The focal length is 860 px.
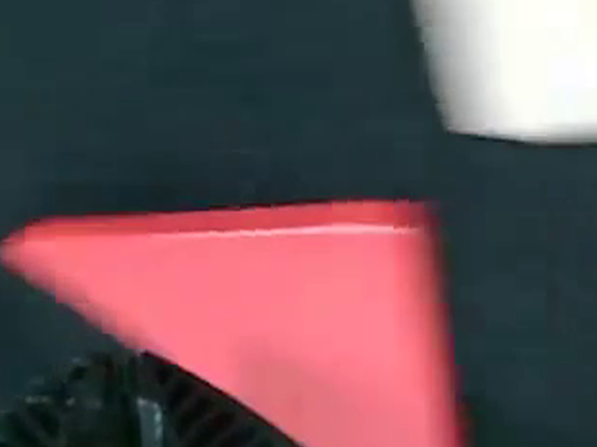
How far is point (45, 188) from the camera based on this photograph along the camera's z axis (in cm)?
15.0

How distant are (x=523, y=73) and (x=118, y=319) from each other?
82 millimetres

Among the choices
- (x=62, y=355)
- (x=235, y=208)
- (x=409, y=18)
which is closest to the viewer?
(x=409, y=18)

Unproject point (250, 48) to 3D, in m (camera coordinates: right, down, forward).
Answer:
(-0.007, -0.026, 0.128)

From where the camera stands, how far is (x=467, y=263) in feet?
0.44

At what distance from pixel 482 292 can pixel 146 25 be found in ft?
0.21

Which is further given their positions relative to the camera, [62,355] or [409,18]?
[62,355]

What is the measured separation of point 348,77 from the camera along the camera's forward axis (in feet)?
0.41

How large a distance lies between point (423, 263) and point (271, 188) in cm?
2.6

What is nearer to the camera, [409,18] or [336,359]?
[409,18]

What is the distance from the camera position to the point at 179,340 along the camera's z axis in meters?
0.15

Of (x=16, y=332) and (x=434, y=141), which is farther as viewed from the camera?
(x=16, y=332)

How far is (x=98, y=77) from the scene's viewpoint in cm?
13.7

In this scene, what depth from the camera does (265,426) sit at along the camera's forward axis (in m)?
0.11

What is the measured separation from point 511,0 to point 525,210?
30mm

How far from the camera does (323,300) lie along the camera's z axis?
0.464ft

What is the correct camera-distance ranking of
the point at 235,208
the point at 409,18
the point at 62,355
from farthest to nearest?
the point at 62,355, the point at 235,208, the point at 409,18

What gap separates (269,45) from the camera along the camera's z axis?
0.13 m

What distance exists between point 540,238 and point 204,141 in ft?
0.17

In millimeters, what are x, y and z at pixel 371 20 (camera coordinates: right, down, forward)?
(10, -28, 122)

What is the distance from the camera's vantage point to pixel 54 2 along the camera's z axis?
0.13 m

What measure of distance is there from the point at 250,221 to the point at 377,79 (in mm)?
30

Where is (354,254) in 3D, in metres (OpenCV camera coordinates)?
(0.009, 0.005, 0.135)
